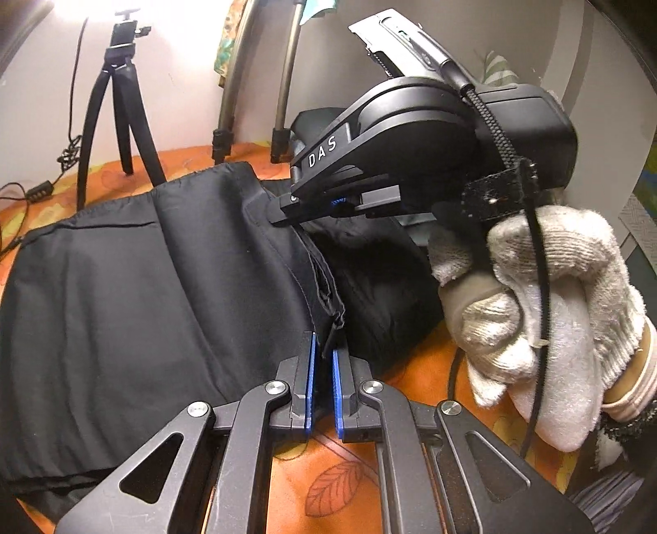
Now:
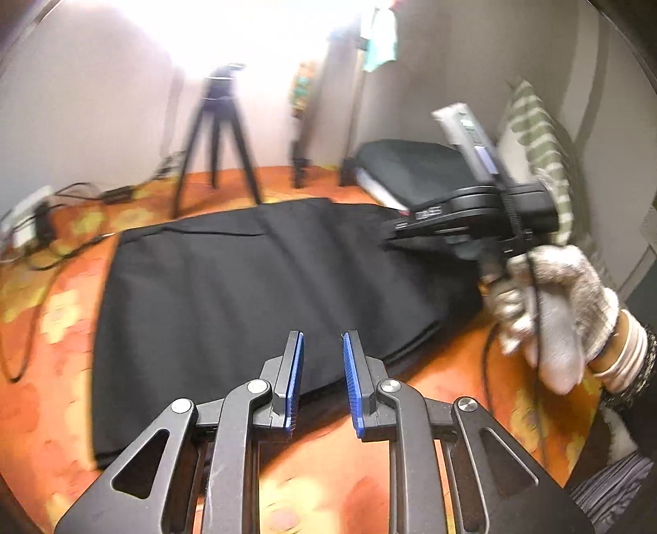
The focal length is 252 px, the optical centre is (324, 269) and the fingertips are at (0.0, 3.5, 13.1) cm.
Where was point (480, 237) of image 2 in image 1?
[427, 204]
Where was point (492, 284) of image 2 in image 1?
[453, 284]
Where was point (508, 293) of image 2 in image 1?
[489, 299]
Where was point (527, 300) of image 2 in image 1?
[527, 311]
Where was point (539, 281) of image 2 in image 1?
[553, 272]
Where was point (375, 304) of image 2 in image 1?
[281, 314]
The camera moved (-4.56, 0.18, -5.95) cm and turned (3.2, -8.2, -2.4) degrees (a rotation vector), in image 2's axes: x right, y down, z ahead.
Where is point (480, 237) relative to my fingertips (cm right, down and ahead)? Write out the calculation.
In image 1: (427, 204)
Lens distortion: large, but it has little effect on this depth
With the camera's turn undone = (427, 204) rotated by (-3.2, 8.2, 2.4) degrees = (473, 220)
Shift in y = 220 - 237 = -17 px
Pixels from centre = 220 - 269 = -49 px
Depth = (focal length × move down - pixels from centre × move ahead) / shift = (252 × 0.18 - (-49) × (-5.95)) / (-17) = (45.36 - 291.55) / (-17) = -246.19 / (-17) = 14.5 cm
Right of the camera ≈ 10.5 cm
Down from the camera ≈ -2.2 cm
From the fingertips = (right, down, depth) - fingertips = (10.5, -2.2, 14.5) - (0.0, 3.5, 13.1) = (10.5, -5.7, 1.4) cm
Between the fingers? no
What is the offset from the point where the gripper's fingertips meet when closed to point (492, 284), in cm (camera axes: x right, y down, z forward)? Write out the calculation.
In image 1: (453, 284)
Lens distortion: too large to triangulate
Depth ≈ 16.4 cm
Right of the camera ≈ 13.1 cm
Down from the camera ≈ 1.1 cm
From the fingertips = (right, down, depth) - fingertips = (13.1, 1.1, 16.4) - (0.0, 3.5, 13.1) = (13.1, -2.4, 3.3) cm
Between the fingers? no
